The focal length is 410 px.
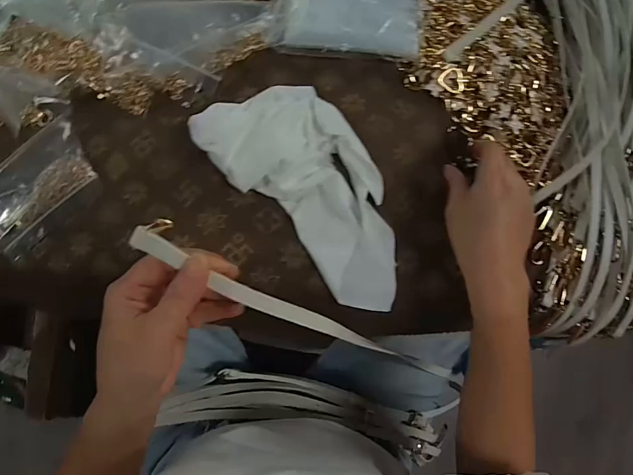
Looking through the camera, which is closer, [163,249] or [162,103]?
[163,249]

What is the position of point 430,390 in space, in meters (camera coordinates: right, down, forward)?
(0.163, 0.210, 0.530)

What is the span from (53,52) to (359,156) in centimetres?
33.0

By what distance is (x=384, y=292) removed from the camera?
1.098 ft

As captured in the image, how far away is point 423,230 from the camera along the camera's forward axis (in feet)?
1.133

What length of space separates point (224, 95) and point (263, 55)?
0.187ft

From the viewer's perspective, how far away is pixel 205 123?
320 millimetres

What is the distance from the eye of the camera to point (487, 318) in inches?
11.00

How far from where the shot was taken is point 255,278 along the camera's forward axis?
0.327 meters

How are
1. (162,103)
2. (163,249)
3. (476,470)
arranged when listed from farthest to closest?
(162,103) > (476,470) > (163,249)

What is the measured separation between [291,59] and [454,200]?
0.656ft

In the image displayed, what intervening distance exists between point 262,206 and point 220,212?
0.036 metres

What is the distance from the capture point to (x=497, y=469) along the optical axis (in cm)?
29.1

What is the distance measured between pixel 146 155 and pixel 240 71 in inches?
4.64

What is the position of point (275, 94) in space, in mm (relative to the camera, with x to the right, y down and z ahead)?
(-33, -124, 339)

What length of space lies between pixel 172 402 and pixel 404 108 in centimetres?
39.8

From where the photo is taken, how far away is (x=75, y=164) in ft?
1.072

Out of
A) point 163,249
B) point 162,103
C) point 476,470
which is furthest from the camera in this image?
point 162,103

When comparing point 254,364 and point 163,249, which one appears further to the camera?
point 254,364

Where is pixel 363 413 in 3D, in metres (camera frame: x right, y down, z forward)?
(0.058, 0.203, 0.445)

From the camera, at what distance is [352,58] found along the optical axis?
367mm

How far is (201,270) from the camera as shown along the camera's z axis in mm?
235
